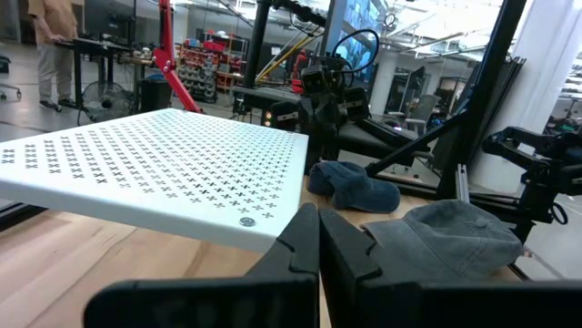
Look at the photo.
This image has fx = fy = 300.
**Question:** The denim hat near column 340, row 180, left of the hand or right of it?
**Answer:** right

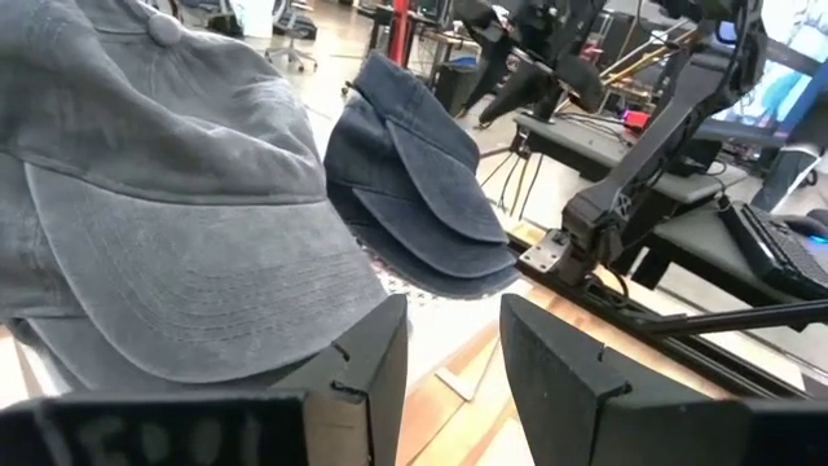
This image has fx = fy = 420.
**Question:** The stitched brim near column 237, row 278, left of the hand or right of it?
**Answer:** left

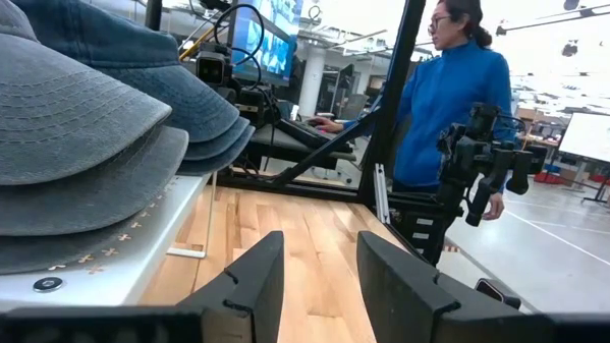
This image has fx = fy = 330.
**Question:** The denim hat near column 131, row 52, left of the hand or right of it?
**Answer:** left

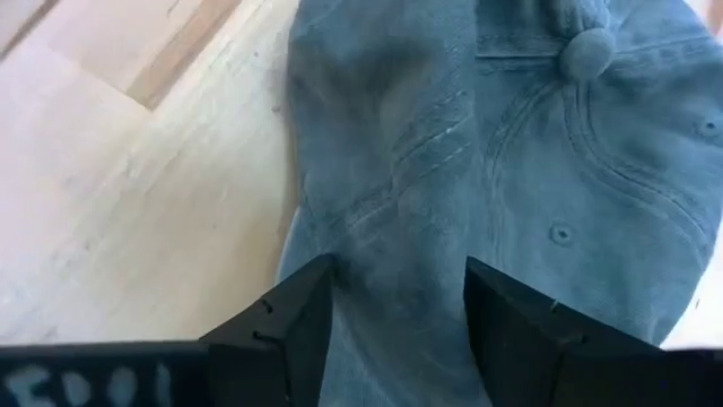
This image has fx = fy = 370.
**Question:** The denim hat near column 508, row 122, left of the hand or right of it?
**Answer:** right

